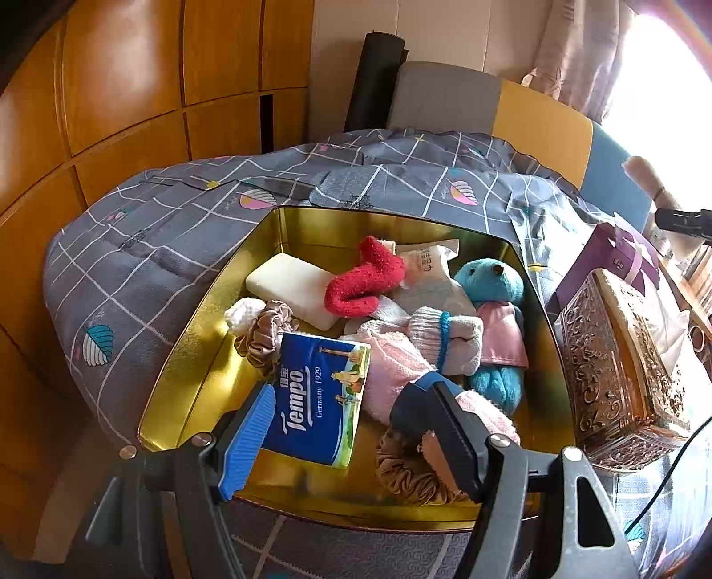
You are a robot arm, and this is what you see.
1. Which of the spot at <135, 193> and the gold tin at <209, 348> is at the greater distance from the camera?
a. the gold tin at <209, 348>
b. the spot at <135, 193>
b
2. Which of the spot at <216, 238> and the teddy at <494, 312> is at the greater distance from the camera?
a. the spot at <216, 238>
b. the teddy at <494, 312>
a
3. Which of the spot at <199, 414> and the spot at <184, 313> is at the greater distance from the camera?
a. the spot at <199, 414>
b. the spot at <184, 313>
b
4. Which of the spot at <268, 495> and the spot at <290, 328> is at the greater distance from the camera?
a. the spot at <290, 328>
b. the spot at <268, 495>
a
5. What's the camera's distance to the spot at <367, 230>?
a. 30.1 centimeters
b. 54.1 centimeters
a
6. If you measured straight from the gold tin at <209, 348> to the teddy at <494, 312> with a ruler, what would you get?
a. 11.3 centimeters
b. 50.4 centimeters
c. 23.8 centimeters
c
7. How far do you reckon the spot at <290, 328> is from the spot at <216, 238>?
a. 4.7 centimeters
b. 2.2 centimeters
c. 10.4 centimeters
d. 22.6 centimeters
d
